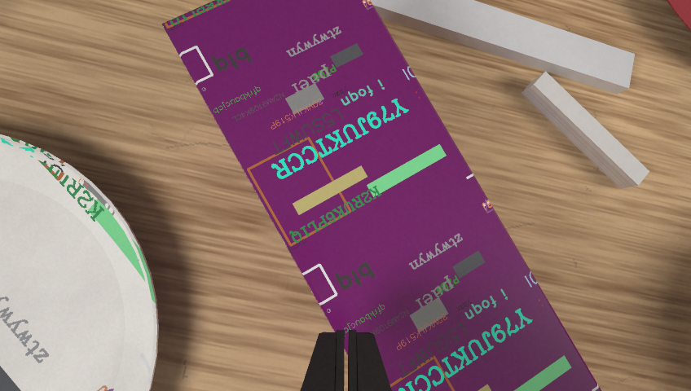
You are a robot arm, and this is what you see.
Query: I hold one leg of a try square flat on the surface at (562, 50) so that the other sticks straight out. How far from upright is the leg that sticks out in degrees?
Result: 0
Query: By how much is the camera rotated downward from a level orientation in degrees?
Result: 80
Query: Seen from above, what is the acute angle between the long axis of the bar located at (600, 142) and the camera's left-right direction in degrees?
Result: 43
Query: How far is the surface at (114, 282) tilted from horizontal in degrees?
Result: 2
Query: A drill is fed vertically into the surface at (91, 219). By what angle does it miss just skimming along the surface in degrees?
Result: 68
